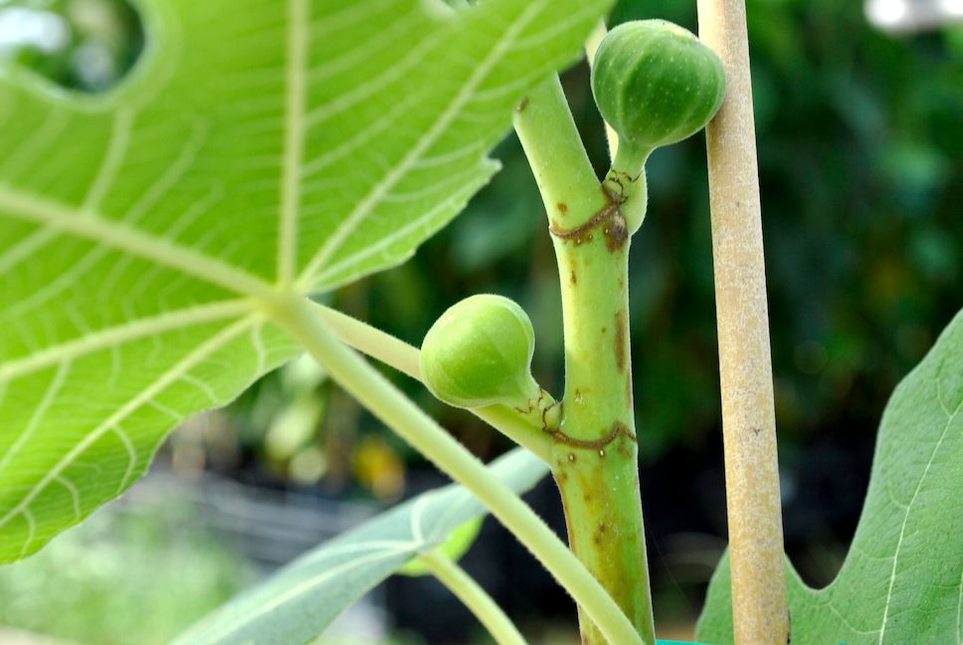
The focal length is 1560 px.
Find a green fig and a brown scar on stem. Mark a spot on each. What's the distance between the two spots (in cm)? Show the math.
Green fig: pixel (656, 84), depth ≈ 26.1 cm
Brown scar on stem: pixel (595, 442), depth ≈ 25.9 cm
Difference in the image plane ≈ 6.1 cm
Depth difference = 26.1 - 25.9 = 0.2 cm
Total distance = √(difference in the image plane² + depth difference²) = √(6.1² + 0.2²) = 6.1 cm
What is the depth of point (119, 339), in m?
0.239
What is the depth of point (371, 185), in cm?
23.6
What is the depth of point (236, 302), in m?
0.245
